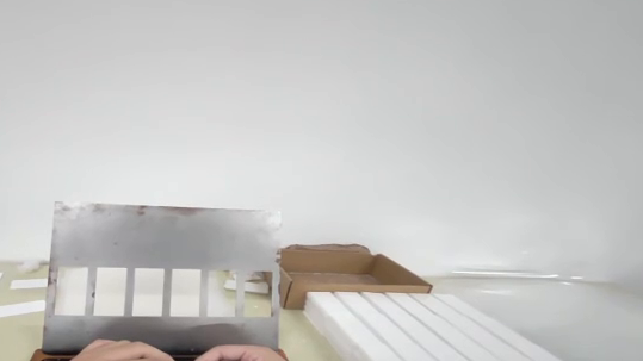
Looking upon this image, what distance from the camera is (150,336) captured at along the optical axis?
381mm

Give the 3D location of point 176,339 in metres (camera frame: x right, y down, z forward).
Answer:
(-0.161, 0.249, 0.392)

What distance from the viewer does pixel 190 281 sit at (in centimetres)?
42.7

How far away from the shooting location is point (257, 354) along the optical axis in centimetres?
33.8

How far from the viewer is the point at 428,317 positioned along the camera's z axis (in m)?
0.59

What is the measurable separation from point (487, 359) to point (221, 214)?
0.40 m

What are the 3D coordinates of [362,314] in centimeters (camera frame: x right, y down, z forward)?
(6.3, 25.3, 55.7)

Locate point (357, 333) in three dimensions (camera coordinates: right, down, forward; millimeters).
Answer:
(51, 262, 496)

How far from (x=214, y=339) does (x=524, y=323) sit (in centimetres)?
61.6

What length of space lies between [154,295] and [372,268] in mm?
534

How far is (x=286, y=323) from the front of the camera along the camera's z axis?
0.56 meters

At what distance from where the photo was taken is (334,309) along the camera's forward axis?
21.95 inches

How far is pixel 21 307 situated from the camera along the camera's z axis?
1.387ft

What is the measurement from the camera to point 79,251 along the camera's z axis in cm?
38.1

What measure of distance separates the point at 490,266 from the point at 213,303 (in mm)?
725

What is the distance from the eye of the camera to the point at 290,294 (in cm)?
60.1
